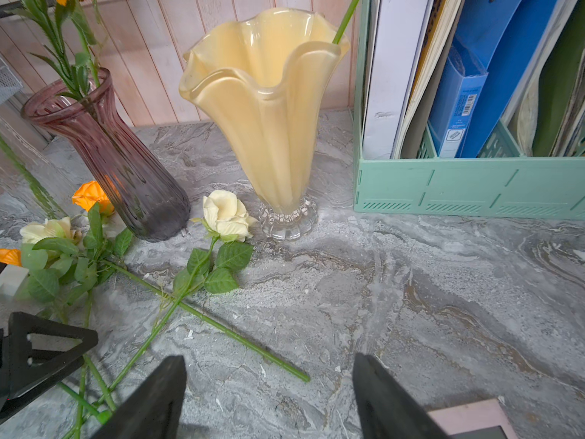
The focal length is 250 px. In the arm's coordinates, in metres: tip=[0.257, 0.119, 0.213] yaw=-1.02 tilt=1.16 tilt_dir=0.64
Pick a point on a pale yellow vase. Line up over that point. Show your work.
Pale yellow vase: at (261, 65)
Where the gripper would land: (314, 417)
Gap right in the picture ≈ -0.015 m
Gap up in the picture ≈ 0.274 m
Picture right, in the arm's axes = (cos(yaw), sin(yaw)) = (cos(-1.02), sin(-1.02)) = (0.523, -0.852)
Picture up, in the arm's axes = (-sin(yaw), cos(yaw)) = (0.852, 0.523)
Move = gap right × picture right + gap up × picture up = -0.015 × (0.523, -0.852) + 0.274 × (0.852, 0.523) = (0.226, 0.156) m
New position = tip + move = (0.257, 0.119) + (0.226, 0.156) = (0.483, 0.275) m
Distance to move = √(0.226² + 0.156²) = 0.275 m
Lined up already (within 0.02 m)? 0.275 ≥ 0.02, so no
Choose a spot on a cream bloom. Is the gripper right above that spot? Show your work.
Cream bloom: at (229, 219)
Where the gripper would land: (314, 417)
Gap right in the picture ≈ -0.094 m
Gap up in the picture ≈ 0.204 m
Picture right, in the arm's axes = (cos(yaw), sin(yaw)) = (cos(-1.02), sin(-1.02)) = (0.523, -0.852)
Picture up, in the arm's axes = (-sin(yaw), cos(yaw)) = (0.852, 0.523)
Move = gap right × picture right + gap up × picture up = -0.094 × (0.523, -0.852) + 0.204 × (0.852, 0.523) = (0.125, 0.187) m
New position = tip + move = (0.257, 0.119) + (0.125, 0.187) = (0.382, 0.306) m
Distance to move = √(0.125² + 0.187²) = 0.225 m
Lined up (within 0.02 m)? 0.225 ≥ 0.02, so no
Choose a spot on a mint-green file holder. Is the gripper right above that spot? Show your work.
Mint-green file holder: at (493, 194)
Where the gripper would land: (314, 417)
Gap right in the picture ≈ 0.236 m
Gap up in the picture ≈ 0.199 m
Picture right, in the arm's axes = (cos(yaw), sin(yaw)) = (cos(-1.02), sin(-1.02)) = (0.523, -0.852)
Picture up, in the arm's axes = (-sin(yaw), cos(yaw)) = (0.852, 0.523)
Move = gap right × picture right + gap up × picture up = 0.236 × (0.523, -0.852) + 0.199 × (0.852, 0.523) = (0.293, -0.097) m
New position = tip + move = (0.257, 0.119) + (0.293, -0.097) = (0.550, 0.022) m
Distance to move = √(0.293² + (-0.097)²) = 0.309 m
Lined up (within 0.02 m)? 0.309 ≥ 0.02, so no
